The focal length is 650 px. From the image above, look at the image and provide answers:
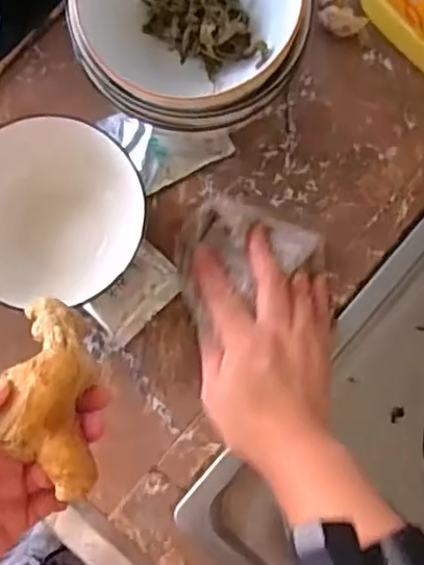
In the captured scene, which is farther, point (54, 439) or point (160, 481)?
point (160, 481)

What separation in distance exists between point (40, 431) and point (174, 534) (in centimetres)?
18.5

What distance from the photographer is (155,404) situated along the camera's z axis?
471 mm

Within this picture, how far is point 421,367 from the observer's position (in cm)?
71.8

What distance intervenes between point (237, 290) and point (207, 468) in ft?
0.420

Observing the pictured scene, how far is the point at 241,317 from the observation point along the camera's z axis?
17.29 inches

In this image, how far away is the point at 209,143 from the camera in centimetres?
48.5

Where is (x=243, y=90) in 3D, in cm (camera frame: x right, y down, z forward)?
(1.9, -11.9, 40.0)

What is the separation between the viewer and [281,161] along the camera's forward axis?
0.491m

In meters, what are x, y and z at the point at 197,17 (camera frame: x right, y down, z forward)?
(-0.009, -0.173, 0.422)

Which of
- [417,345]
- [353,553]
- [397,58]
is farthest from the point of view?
[417,345]

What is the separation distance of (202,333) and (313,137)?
17.3cm

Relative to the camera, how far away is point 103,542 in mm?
459

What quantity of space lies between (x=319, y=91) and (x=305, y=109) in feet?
0.060

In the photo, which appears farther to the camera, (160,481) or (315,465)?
(160,481)

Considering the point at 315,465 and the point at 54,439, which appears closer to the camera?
the point at 54,439

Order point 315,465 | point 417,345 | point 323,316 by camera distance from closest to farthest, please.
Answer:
point 315,465
point 323,316
point 417,345

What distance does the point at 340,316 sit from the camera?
1.543 ft

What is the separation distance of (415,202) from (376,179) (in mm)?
34

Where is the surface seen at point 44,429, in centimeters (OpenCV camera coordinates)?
(-8.0, 7.0, 31.7)

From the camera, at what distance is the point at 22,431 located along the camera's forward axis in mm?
311

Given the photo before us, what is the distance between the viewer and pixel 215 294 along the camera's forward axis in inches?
17.44

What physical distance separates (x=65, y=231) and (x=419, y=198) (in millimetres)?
266
